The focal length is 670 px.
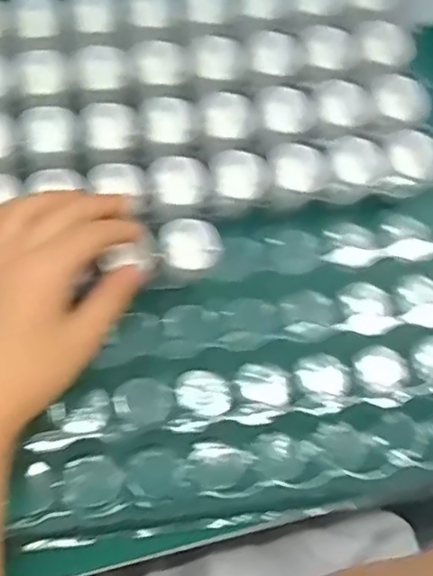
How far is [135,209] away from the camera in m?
0.39

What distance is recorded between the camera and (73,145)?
0.40 m

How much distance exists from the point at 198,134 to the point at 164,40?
70 millimetres

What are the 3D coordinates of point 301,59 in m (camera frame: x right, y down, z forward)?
(0.052, -0.143, 0.439)

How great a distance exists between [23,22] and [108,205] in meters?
0.14

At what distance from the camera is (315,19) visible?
44.5 cm

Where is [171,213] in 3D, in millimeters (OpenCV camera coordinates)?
(-27, -44, 399)

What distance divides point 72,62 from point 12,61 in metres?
0.04

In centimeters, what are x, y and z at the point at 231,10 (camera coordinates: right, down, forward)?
(0.8, -17.6, 43.9)

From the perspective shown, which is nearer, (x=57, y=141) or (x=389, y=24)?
(x=57, y=141)

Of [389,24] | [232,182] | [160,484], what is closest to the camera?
[160,484]

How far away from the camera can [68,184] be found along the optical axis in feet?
1.24

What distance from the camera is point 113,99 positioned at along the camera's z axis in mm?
406

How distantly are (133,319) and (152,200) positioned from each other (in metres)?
0.07

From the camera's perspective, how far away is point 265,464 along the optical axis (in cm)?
38.4

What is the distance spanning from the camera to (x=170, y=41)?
16.87 inches

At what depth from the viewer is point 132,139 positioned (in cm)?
40.4

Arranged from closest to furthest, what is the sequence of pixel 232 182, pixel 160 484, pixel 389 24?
1. pixel 160 484
2. pixel 232 182
3. pixel 389 24

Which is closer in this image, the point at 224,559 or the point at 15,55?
the point at 15,55

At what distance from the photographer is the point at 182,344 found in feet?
1.26

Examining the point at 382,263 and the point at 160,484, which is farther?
the point at 382,263

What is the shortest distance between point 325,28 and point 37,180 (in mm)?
207

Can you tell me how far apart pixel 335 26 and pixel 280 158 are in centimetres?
10.4
